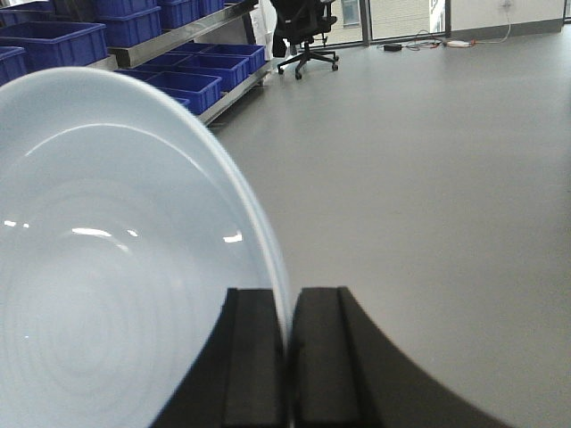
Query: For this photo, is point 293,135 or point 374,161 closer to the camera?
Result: point 374,161
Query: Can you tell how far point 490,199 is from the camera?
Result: roughly 1.86 m
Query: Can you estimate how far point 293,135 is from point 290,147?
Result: roughly 0.20 m
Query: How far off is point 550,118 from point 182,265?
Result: roughly 2.74 m
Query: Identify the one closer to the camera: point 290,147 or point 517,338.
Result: point 517,338
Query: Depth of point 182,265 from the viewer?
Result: roughly 0.16 m
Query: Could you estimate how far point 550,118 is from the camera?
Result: roughly 2.41 m
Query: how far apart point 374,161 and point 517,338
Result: roughly 1.29 m
